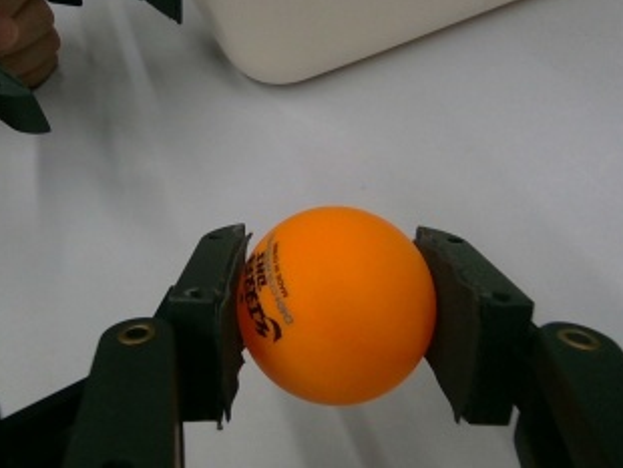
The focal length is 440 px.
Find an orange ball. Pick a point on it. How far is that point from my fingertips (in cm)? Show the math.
Where the fingertips would meet: pixel (321, 252), depth ≈ 11.2 cm
Orange ball: pixel (336, 294), depth ≈ 6.2 cm
Forward = object depth - fingertip depth = 6.2 - 11.2 = -5.0 cm
Right of the fingertips ≈ -0.2 cm
Down from the fingertips ≈ 0.3 cm
Total distance = √(forward² + right² + down²) = √((-5.0)² + (-0.2)² + 0.3²) = 5.0 cm
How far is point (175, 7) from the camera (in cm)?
19.8
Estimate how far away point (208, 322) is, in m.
0.07
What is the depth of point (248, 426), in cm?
14.6
